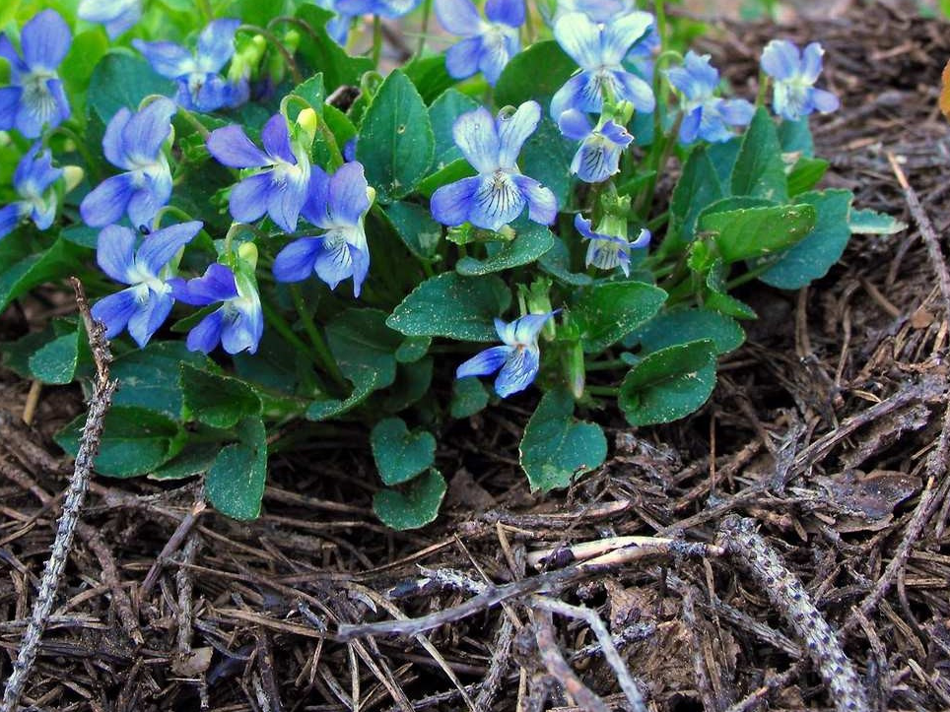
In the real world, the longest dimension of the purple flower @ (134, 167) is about 2.5 cm.
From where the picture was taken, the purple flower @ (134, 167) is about 28.9 cm away.
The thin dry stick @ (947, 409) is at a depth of 28.1 cm.
